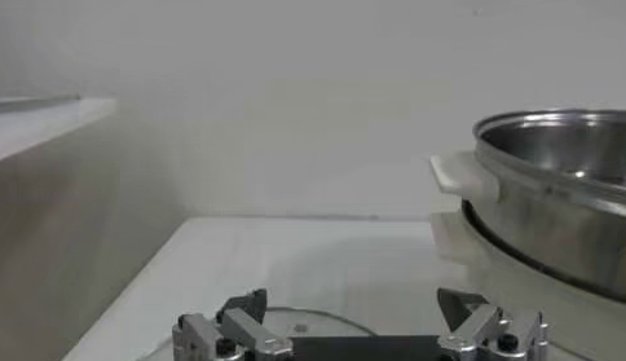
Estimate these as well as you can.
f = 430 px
Give the depth of the spot at pixel (x=501, y=23) relative to the camera. A rough figure will do. Say it as you would aloud. Sixty centimetres.
Which one is farther, camera-wise: the steel steamer at (x=612, y=199) or the spot at pixel (x=30, y=233)? The spot at pixel (x=30, y=233).
Camera distance of the spot at pixel (x=17, y=316)? A rough figure will do. Say it as you would aloud. Eighty-six centimetres.
Determine whether the spot at pixel (x=248, y=18) is located at a distance greater than 30 centimetres from the camera. Reply YES or NO. YES.
How far away does the spot at pixel (x=170, y=80) sit from the point where this was shot? A rough figure will do. Say it as you would aloud. Sixty-seven centimetres.
Give the depth of the spot at pixel (x=480, y=109) relative to the camera. A rough figure will do. Say it as you would aloud. Sixty-four centimetres.
